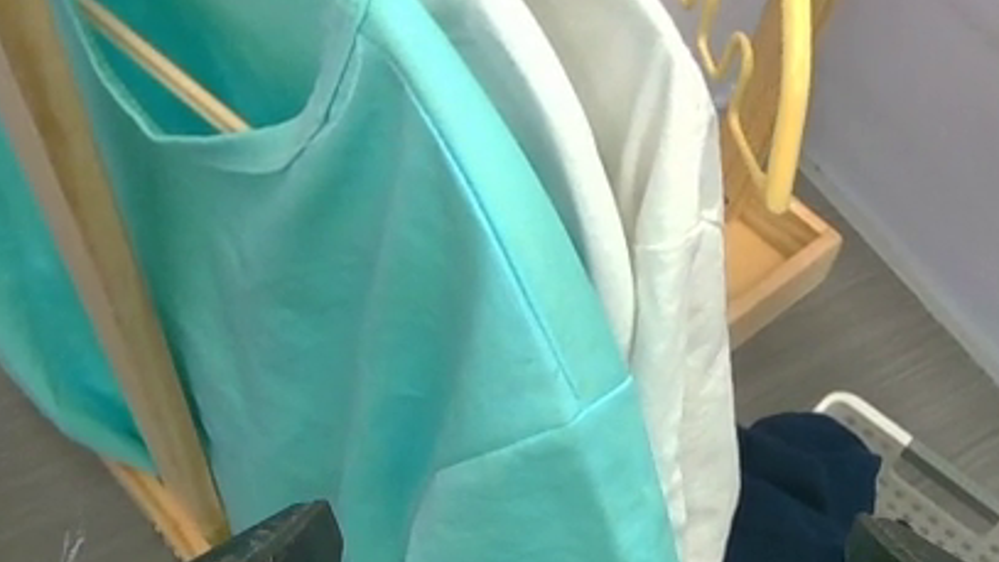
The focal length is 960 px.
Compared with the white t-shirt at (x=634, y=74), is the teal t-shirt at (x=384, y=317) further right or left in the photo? left
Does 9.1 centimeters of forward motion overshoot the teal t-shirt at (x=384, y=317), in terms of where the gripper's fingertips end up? no
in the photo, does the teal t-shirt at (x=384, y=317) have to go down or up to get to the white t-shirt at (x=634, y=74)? up
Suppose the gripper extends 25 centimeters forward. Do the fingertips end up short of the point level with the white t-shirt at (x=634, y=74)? no
